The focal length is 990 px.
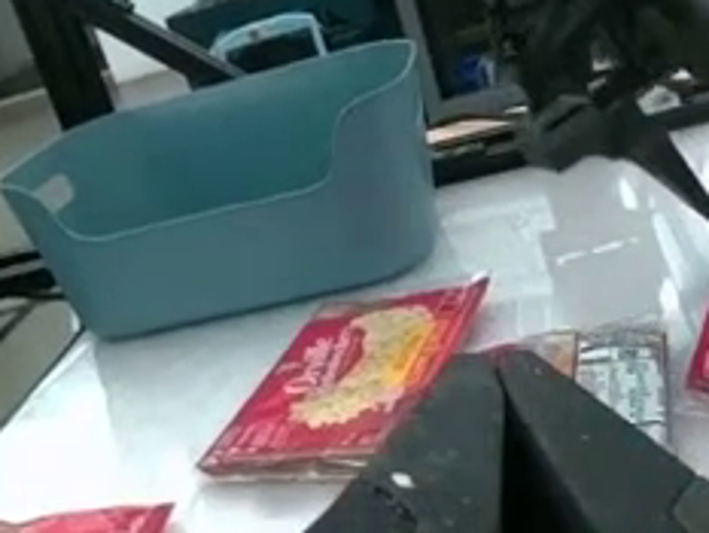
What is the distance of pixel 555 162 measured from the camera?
45.3cm

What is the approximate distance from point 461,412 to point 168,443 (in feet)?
1.413

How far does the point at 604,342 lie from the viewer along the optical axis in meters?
0.442

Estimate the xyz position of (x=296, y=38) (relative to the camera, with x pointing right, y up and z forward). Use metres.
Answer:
(-0.157, 0.626, 2.683)

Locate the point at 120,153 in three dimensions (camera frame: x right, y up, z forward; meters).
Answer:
(-0.175, 0.085, 0.743)

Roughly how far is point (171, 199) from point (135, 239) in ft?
0.594

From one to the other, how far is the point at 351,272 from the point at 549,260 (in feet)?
0.382

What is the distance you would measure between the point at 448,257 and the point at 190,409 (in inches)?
7.30

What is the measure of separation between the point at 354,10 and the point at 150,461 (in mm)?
2336

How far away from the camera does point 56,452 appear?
0.525m

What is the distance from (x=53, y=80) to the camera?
29.65 inches

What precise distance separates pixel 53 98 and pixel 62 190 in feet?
0.351

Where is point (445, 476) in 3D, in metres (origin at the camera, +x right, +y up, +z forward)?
(0.007, -0.016, 0.075)

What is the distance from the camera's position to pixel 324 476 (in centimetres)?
42.1

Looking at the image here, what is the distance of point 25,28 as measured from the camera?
0.739m

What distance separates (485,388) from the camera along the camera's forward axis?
0.094 m

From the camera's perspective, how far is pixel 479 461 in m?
0.078

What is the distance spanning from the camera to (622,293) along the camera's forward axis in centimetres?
50.3
